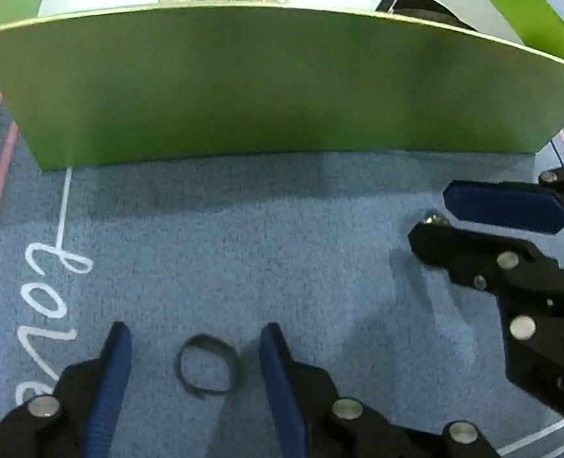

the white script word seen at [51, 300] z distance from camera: 12 centimeters.
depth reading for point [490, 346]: 15 centimeters.
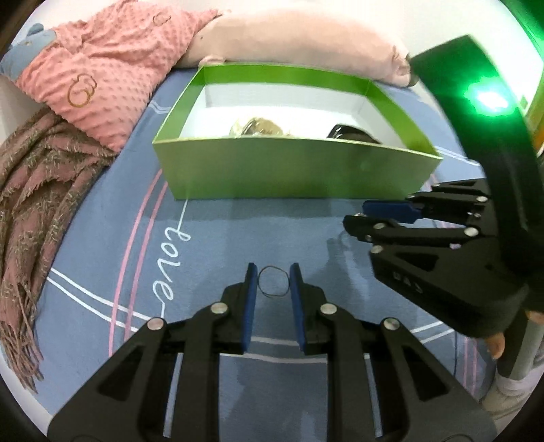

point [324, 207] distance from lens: 20 centimeters.
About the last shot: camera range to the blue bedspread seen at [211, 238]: 18 centimeters.
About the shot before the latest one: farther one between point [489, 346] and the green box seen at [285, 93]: Point [489, 346].
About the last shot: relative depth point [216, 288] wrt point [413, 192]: -6 centimeters.
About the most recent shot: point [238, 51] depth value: 38 centimeters.
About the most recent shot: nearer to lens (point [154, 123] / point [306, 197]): Point [306, 197].
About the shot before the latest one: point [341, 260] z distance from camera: 15 centimeters.
